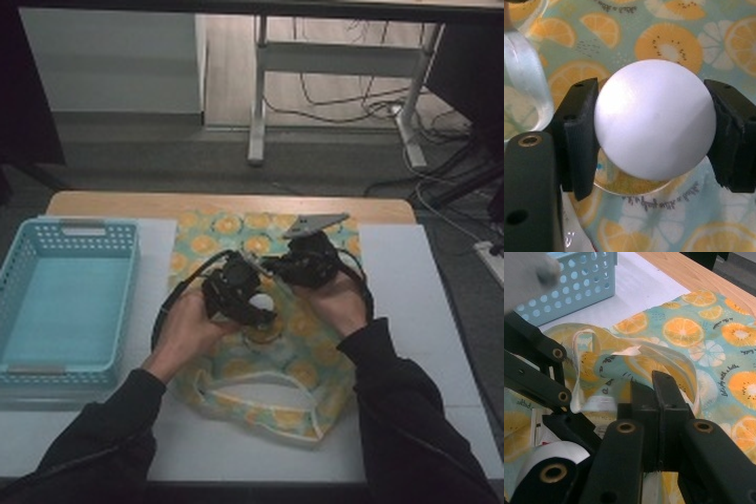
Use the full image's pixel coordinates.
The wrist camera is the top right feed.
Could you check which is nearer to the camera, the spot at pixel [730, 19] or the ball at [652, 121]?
ball at [652, 121]
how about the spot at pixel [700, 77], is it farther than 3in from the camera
Yes.
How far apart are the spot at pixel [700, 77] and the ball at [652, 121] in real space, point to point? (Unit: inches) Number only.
4.0
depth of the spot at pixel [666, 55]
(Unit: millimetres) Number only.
183
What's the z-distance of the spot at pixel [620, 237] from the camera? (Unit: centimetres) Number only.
15.1
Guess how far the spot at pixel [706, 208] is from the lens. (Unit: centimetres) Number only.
15.6
